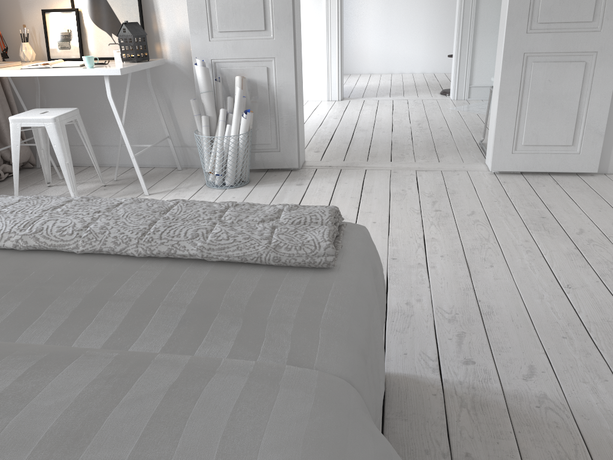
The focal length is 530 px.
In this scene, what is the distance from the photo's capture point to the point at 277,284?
109 cm

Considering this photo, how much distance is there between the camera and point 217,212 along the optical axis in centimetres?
132

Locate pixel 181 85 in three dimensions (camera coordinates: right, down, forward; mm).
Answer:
(-876, -997, 3709)

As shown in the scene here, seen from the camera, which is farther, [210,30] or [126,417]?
[210,30]

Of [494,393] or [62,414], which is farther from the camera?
[494,393]

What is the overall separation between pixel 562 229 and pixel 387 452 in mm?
2238

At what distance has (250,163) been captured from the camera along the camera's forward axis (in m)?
3.73

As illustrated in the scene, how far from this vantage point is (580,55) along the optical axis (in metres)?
3.20

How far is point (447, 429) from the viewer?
1.46 meters

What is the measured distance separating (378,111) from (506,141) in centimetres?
254

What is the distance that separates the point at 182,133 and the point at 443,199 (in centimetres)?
192

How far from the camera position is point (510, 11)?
3160 mm

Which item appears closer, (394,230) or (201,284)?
(201,284)

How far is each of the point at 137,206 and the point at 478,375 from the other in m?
1.12

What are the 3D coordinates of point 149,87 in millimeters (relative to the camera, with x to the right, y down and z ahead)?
(-1086, -974, 3668)

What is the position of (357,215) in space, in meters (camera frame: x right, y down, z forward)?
(0.29, -0.07, 2.99)

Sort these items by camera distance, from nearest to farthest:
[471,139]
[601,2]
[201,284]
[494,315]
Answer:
[201,284] < [494,315] < [601,2] < [471,139]

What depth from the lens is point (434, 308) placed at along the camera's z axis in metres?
2.00

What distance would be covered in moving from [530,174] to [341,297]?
2.89 m

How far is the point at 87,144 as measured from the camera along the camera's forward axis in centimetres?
345

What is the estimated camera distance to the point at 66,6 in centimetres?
362

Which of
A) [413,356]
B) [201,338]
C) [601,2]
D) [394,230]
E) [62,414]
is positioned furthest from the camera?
[601,2]

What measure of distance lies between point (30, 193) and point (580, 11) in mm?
3576
